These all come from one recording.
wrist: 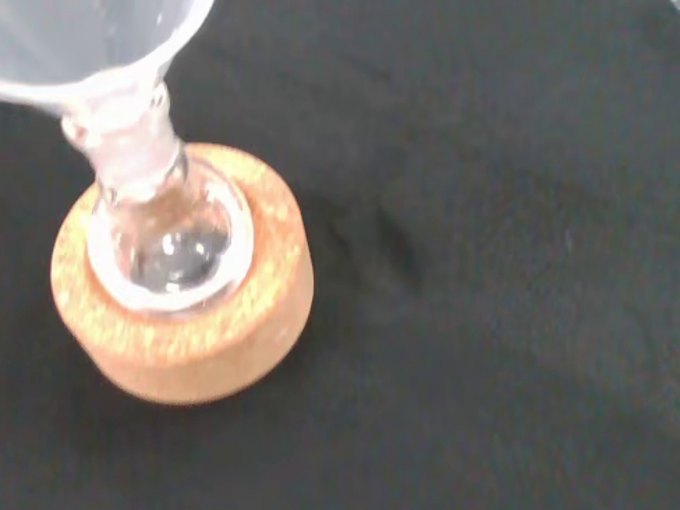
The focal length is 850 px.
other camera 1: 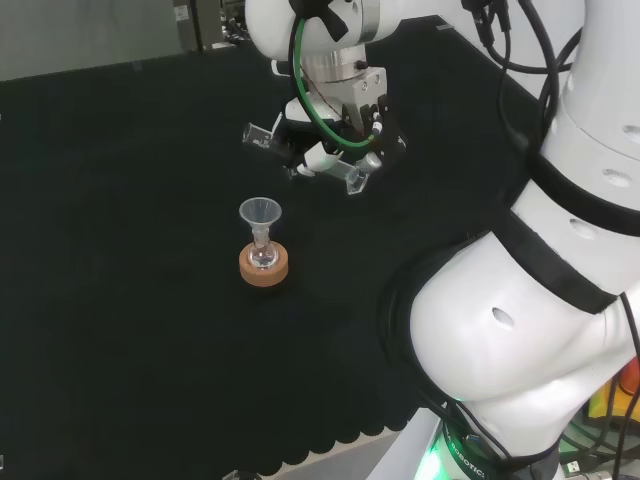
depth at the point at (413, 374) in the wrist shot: 0.27 metres
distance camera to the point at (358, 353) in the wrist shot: 0.28 metres
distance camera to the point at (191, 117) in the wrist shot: 0.33 metres
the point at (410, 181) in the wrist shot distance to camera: 0.31 metres
